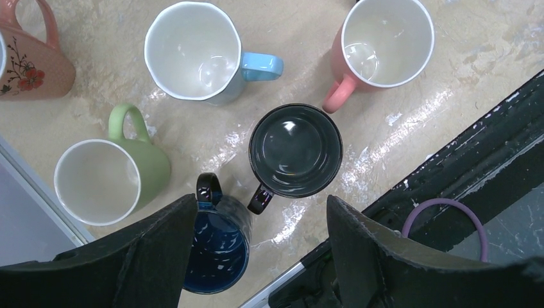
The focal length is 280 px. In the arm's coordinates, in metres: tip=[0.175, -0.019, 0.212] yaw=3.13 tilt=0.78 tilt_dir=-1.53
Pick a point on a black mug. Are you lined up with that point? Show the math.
Black mug: pixel (295, 151)
Going straight down, the gripper lands at: (274, 171)
Gap right in the image ~ 0.024 m
Gap up in the image ~ 0.020 m
Image right, in the arm's axes = (cos(yaw), sin(yaw)) = (cos(3.13), sin(3.13)) = (-1.000, 0.012)
Image up, in the arm's axes = (-sin(yaw), cos(yaw)) = (-0.012, -1.000)
Move = gap right * image right + gap up * image up = 0.024 * (-1.000, 0.012) + 0.020 * (-0.012, -1.000) = (-0.024, -0.020) m
New position = tip + move = (0.175, -0.019) + (-0.024, -0.020) = (0.151, -0.039) m
Distance to move = sqrt((-0.024)**2 + (-0.020)**2) = 0.031 m
Lined up (within 0.02 m)? 0.031 >= 0.02, so no
